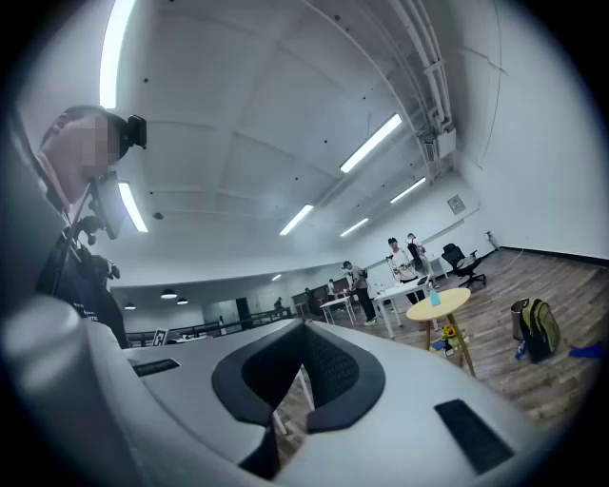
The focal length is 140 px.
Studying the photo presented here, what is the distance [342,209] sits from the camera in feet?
17.46

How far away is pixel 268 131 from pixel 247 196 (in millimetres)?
1828

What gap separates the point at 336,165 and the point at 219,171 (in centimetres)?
286.7

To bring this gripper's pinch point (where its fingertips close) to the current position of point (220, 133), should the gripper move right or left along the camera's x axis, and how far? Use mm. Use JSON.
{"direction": "left", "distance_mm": 1531}

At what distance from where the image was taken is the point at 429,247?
4550mm

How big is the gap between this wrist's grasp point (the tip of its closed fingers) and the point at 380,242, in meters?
7.03

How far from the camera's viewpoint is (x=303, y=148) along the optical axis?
2.84m

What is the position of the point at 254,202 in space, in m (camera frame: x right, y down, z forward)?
(-1.408, -1.254, 3.967)

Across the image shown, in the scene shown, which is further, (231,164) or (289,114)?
(231,164)

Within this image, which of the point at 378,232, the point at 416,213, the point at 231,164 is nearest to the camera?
the point at 231,164

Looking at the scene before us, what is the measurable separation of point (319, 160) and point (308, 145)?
511mm

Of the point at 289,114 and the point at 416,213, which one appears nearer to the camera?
the point at 289,114

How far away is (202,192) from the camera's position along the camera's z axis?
308.1 cm

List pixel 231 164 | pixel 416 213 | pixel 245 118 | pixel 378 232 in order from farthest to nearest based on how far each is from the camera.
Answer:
pixel 378 232
pixel 416 213
pixel 231 164
pixel 245 118

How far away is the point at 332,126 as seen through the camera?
8.061ft

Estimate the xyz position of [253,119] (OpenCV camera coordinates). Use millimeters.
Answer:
(-888, -2264, 2021)

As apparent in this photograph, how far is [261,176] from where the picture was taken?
128.38 inches

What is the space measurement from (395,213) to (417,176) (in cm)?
198.6

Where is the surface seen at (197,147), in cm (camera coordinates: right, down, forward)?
(-206.8, -191.1, 212.1)

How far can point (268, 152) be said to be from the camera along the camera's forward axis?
2.74 metres

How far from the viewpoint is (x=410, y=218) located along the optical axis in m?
5.08

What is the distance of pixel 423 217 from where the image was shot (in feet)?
15.28

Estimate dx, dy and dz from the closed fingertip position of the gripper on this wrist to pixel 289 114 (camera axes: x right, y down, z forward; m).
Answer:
(-0.238, -2.453, 1.993)

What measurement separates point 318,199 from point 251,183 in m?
2.17

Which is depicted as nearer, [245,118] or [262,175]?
[245,118]

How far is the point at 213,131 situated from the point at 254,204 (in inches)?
88.58
